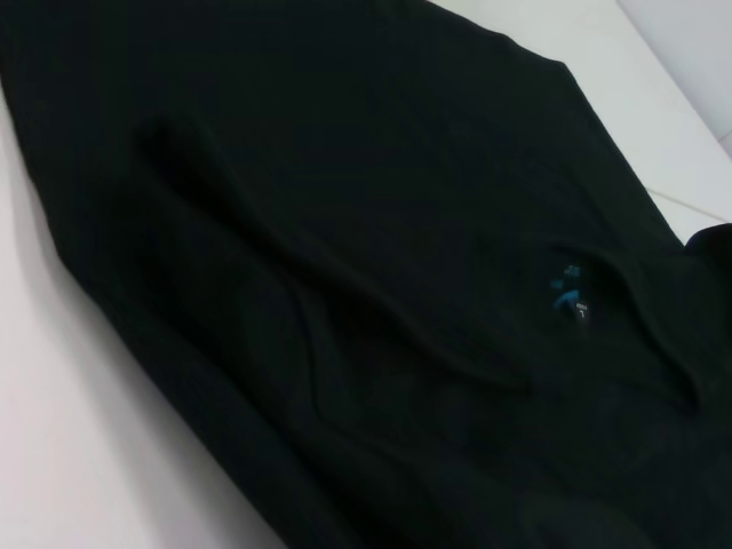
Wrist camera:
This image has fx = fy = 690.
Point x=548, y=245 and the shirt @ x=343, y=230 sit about 15.7 cm from each other.
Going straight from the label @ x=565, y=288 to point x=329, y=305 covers 17.6 cm.
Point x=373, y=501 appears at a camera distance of 21.3 cm.
